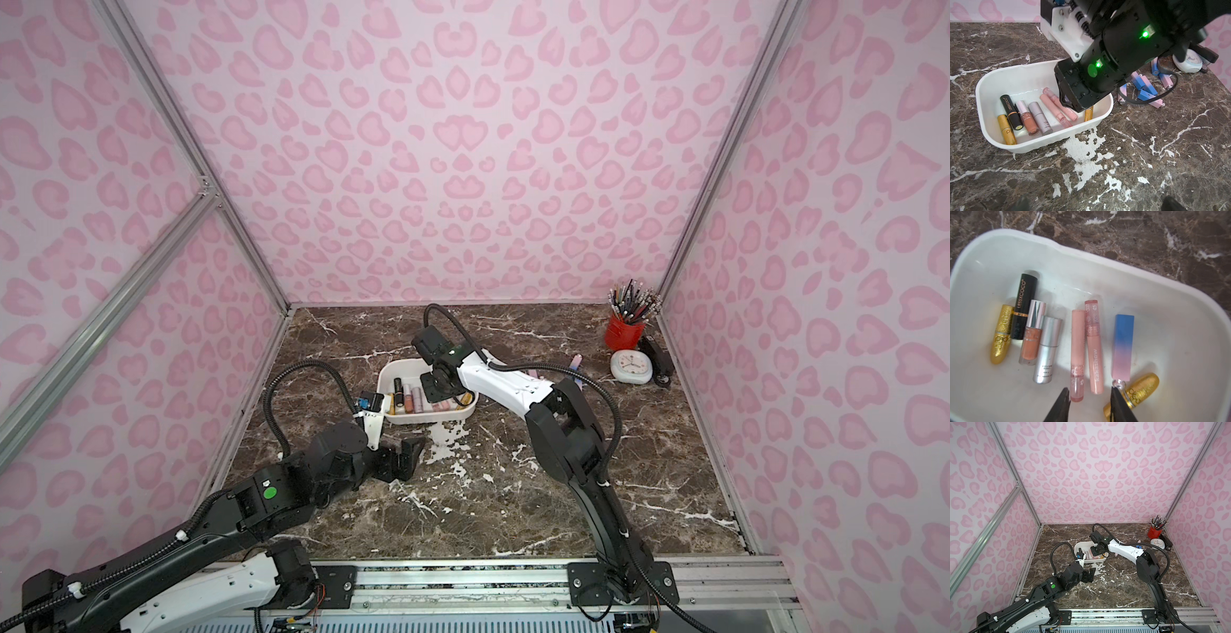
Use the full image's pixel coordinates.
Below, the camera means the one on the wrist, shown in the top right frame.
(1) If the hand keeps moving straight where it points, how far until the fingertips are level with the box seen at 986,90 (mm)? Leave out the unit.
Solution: 207
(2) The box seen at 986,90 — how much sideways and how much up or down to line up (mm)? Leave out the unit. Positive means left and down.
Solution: (211, -20)
